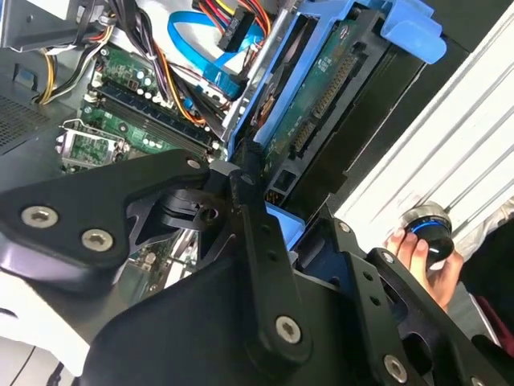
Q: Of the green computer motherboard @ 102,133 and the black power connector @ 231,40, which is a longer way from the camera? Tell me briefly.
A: That's the green computer motherboard.
